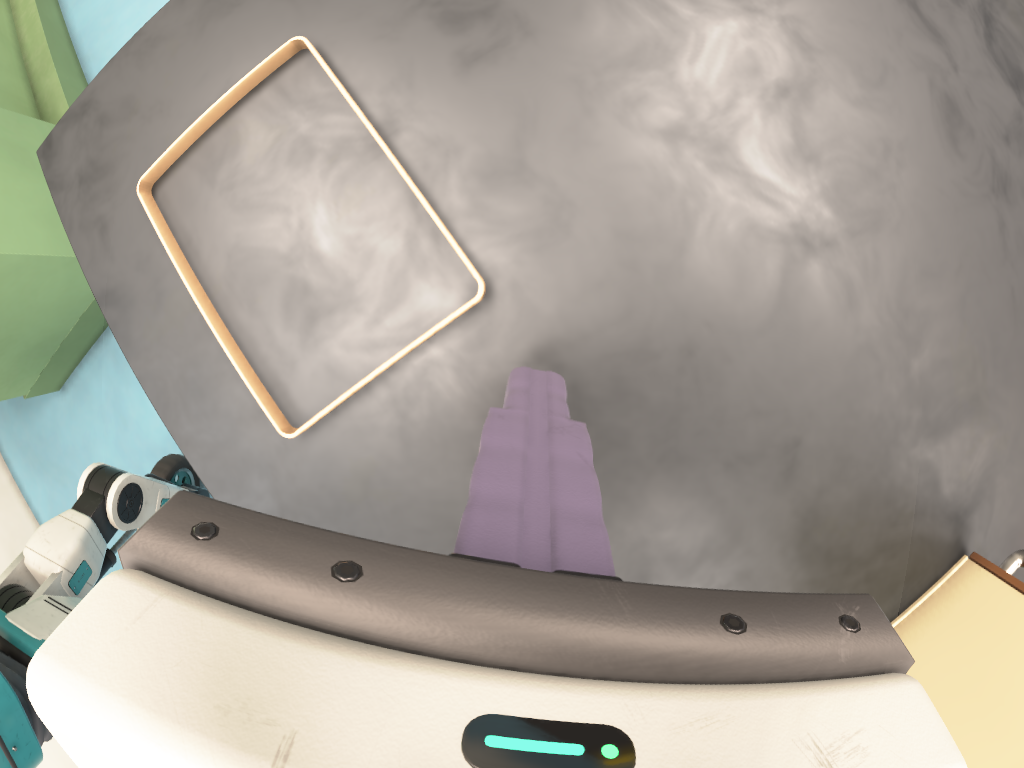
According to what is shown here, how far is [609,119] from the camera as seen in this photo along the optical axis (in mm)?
288

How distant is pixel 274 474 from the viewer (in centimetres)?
32.7

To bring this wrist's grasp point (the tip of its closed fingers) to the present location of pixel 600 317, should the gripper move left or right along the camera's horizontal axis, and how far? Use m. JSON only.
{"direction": "right", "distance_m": 0.044}

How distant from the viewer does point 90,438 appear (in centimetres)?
125.8

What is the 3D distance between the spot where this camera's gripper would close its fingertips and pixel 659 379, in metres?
0.133

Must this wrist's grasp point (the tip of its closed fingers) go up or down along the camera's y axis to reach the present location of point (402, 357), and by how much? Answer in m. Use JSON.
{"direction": "up", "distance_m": 0.021}

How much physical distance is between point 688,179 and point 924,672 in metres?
0.411

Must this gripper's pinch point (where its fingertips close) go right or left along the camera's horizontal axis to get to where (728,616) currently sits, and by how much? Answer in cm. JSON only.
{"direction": "right", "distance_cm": 2.5}

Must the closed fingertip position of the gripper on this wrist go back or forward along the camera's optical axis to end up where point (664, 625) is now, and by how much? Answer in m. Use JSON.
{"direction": "back", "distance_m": 0.140}

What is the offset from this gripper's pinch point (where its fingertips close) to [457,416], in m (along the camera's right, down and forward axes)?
(-0.042, 0.015, 0.110)

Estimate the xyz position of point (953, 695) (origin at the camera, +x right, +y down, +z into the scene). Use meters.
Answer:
(0.323, 0.228, 0.235)

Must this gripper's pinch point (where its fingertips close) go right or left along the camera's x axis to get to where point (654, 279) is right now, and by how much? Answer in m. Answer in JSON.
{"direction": "right", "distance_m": 0.077}

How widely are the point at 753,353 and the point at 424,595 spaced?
11.66 inches

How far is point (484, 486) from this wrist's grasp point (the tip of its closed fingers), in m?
0.094

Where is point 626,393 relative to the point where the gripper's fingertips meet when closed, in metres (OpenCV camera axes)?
(0.061, 0.000, 0.106)

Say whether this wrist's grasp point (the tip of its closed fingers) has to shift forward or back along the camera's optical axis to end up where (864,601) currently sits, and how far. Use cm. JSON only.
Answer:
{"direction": "back", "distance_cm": 13.3}

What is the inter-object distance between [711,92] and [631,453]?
24.0 cm

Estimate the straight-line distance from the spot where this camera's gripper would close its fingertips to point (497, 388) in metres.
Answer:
0.108

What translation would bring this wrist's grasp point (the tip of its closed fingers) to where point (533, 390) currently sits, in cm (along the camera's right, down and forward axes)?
(-0.1, -0.3, -2.7)

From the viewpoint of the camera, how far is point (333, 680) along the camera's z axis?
50mm
